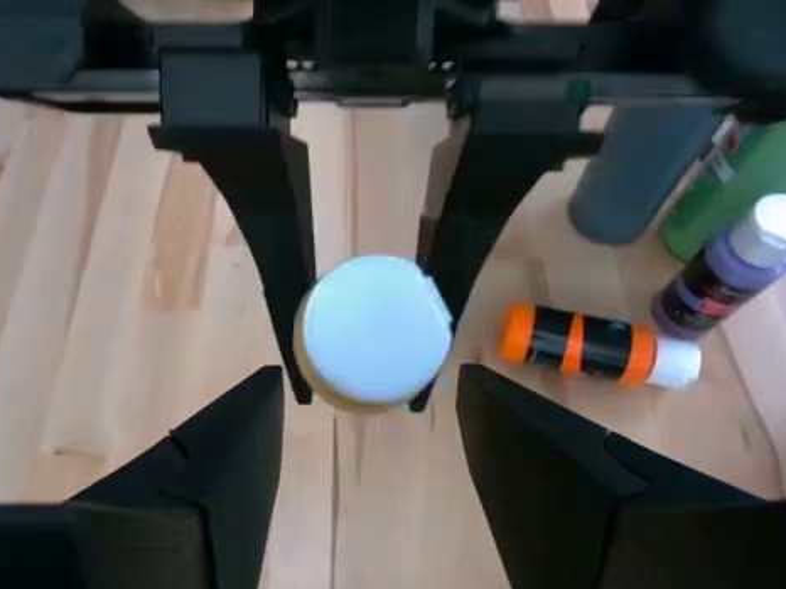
Which vertical edge of the picture, right or left, is nearest to the orange bottle located at x=587, y=341?
Right
For someone standing across from the camera and looking straight back at it, is the white cap located at x=376, y=329 to the left or right of the purple bottle located at x=729, y=270?
Right
In the picture, if the purple bottle located at x=729, y=270 slid a little to the left, would the sideways gap between the purple bottle located at x=729, y=270 and the white cap located at x=376, y=329 widen?
No
Measured horizontally, which side edge of the photo is a longer distance from the orange bottle located at x=587, y=341: right or left?
Left
